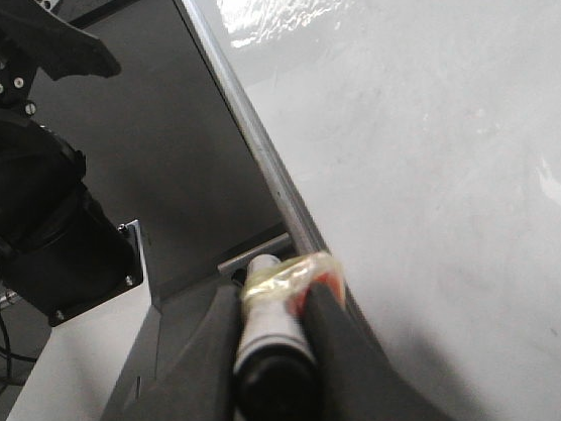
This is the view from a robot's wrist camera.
The scene depth at the point at (107, 410) is 42.6 cm.
The depth of the point at (357, 410) is 6.8 cm.
The distance from the camera to the point at (404, 89) is 24.5 cm.
